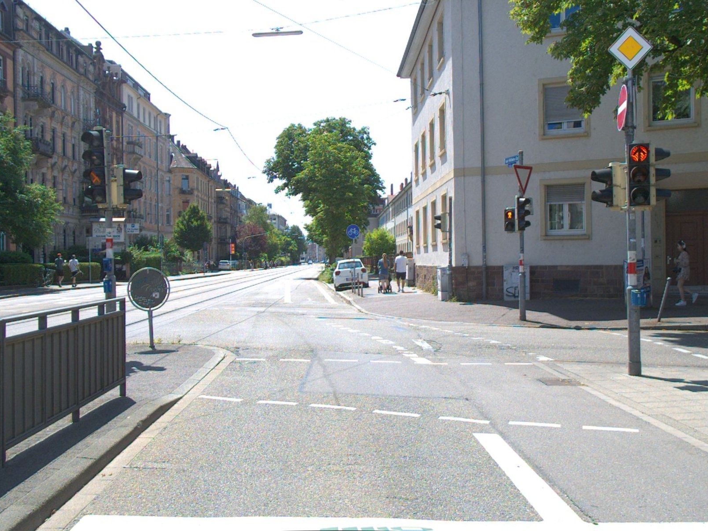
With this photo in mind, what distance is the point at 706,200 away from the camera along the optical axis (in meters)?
21.4

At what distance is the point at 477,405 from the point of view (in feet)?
26.2

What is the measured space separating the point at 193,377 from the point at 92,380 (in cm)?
271

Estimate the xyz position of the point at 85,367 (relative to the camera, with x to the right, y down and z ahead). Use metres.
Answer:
(-2.39, 0.86, 6.31)

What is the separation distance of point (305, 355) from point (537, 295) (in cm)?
1295

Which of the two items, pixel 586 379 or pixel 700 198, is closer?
pixel 586 379

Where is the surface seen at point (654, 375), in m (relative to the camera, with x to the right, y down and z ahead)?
(4.09, 1.42, 9.84)

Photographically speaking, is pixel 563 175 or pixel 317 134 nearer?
pixel 563 175

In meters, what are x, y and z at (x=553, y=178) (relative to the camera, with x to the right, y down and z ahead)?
(6.21, -2.56, 22.39)

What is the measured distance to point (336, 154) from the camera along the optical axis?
2030 inches

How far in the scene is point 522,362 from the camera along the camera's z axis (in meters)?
11.1

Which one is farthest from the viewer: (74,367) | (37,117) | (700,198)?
(37,117)

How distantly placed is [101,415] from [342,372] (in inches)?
162

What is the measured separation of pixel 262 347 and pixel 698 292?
1302 centimetres

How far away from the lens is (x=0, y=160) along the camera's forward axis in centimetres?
3562

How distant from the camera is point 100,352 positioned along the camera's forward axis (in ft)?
22.1

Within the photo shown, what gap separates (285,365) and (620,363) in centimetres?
508

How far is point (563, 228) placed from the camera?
73.7 feet

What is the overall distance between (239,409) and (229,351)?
4.45 metres

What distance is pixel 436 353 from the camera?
480 inches

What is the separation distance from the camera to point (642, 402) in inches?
319

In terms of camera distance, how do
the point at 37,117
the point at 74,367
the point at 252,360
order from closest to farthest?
the point at 74,367 < the point at 252,360 < the point at 37,117

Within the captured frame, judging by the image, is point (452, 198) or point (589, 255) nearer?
point (589, 255)
